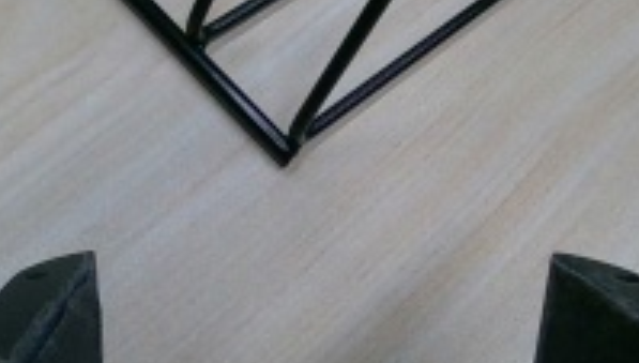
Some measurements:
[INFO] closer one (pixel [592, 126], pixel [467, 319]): pixel [467, 319]
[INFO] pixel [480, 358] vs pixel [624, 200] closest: pixel [480, 358]
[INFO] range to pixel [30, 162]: 0.142 metres
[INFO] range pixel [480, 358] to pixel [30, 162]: 0.101 metres
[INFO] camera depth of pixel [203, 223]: 0.143 metres
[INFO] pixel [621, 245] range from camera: 0.158 metres
